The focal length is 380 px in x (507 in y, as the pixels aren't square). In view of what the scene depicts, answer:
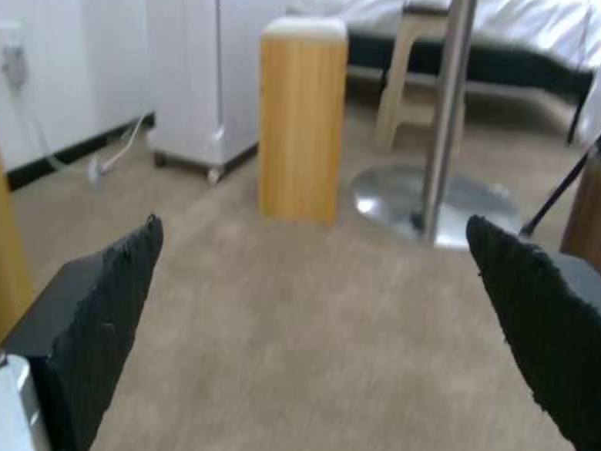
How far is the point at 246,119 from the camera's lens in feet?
4.753

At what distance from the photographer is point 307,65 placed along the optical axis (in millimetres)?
1024

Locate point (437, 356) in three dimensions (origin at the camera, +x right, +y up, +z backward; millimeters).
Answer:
(269, -194, -741)

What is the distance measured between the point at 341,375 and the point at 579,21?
6.123 feet

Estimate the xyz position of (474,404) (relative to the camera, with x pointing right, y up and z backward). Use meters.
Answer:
(0.301, -0.233, -0.653)

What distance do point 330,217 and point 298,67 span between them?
0.340 metres

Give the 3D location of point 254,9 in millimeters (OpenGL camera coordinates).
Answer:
(-169, 592, -1362)

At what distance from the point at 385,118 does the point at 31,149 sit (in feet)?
4.733

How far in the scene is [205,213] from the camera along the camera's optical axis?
3.806 ft

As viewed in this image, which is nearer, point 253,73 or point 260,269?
point 260,269

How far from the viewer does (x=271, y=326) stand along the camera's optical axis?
785mm

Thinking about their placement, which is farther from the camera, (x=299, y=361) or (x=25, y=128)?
(x=25, y=128)

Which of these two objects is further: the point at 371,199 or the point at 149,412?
the point at 371,199

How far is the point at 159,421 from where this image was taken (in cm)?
59.5

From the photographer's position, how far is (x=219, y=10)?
118.0cm

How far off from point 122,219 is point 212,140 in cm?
36.3

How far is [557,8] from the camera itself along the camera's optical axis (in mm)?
1795

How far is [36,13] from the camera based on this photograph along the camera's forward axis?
1.251m

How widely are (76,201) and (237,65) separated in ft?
2.111

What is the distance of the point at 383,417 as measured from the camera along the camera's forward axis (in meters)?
0.624

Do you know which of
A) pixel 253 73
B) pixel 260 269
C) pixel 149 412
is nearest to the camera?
pixel 149 412

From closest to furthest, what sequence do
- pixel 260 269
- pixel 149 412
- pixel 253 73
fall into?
1. pixel 149 412
2. pixel 260 269
3. pixel 253 73

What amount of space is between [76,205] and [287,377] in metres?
0.888
